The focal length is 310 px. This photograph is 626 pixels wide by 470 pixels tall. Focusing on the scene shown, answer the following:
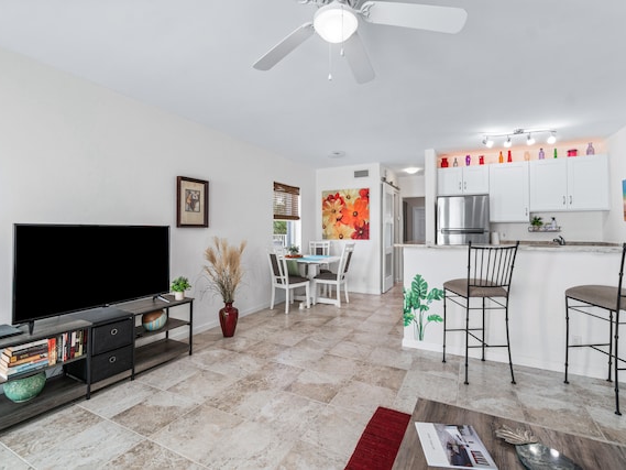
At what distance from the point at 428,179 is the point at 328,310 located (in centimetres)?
276

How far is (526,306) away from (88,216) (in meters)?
4.10

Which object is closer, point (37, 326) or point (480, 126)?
point (37, 326)

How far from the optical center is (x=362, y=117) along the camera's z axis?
3626 millimetres

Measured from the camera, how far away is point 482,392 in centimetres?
240

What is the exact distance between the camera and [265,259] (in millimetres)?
5091

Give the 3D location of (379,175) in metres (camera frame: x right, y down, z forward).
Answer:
(1.28, -1.14, 5.94)

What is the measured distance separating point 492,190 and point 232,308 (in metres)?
4.34

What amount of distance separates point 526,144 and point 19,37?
18.9ft

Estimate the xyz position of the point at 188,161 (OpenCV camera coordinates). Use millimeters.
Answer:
(-1477, -876, 3717)

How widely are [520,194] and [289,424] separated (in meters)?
4.75

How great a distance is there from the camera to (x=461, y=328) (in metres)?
3.11

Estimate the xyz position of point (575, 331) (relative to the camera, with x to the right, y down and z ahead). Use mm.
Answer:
(2347, 865, 2714)

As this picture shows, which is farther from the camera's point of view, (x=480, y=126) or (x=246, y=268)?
(x=246, y=268)

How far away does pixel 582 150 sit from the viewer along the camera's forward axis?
15.2 ft

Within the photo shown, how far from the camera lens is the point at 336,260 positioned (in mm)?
5212

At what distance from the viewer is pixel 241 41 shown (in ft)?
7.16

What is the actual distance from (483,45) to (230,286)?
3346 mm

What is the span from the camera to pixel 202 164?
391cm

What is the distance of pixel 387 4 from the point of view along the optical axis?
1442mm

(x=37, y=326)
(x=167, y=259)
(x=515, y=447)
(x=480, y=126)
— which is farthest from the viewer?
(x=480, y=126)

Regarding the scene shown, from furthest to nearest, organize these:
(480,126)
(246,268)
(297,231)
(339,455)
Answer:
(297,231), (246,268), (480,126), (339,455)
